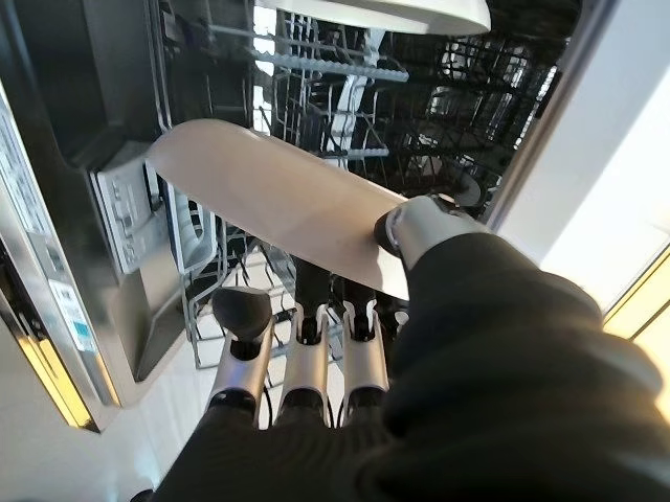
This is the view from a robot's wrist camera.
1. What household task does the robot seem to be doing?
Loading or unloading a dishwasher
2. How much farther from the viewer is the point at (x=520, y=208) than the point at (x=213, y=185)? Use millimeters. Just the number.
123
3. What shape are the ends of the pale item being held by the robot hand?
The end that can be seen is rounded.
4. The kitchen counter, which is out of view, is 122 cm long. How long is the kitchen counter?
The kitchen counter is 122 cm long.
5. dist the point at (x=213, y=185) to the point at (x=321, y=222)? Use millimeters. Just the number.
49
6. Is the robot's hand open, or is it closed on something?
The hand is closed on a pale dish.
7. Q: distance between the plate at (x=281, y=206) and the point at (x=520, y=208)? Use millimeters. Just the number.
214
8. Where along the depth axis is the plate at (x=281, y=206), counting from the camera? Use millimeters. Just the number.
136
